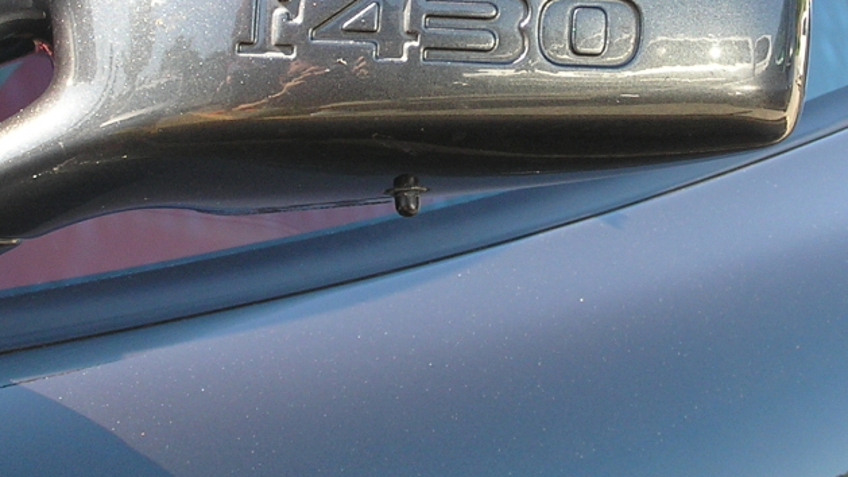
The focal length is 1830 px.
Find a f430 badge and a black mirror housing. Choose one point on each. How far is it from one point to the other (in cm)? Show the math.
F430 badge: pixel (438, 14), depth ≈ 56.4 cm
Black mirror housing: pixel (281, 50), depth ≈ 55.2 cm
Difference in the image plane ≈ 4.9 cm
Depth difference = 56.4 - 55.2 = 1.2 cm
Total distance = √(difference in the image plane² + depth difference²) = √(4.9² + 1.2²) = 5.0 cm
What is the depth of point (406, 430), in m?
0.688
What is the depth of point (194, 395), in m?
0.676
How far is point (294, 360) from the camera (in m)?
0.701
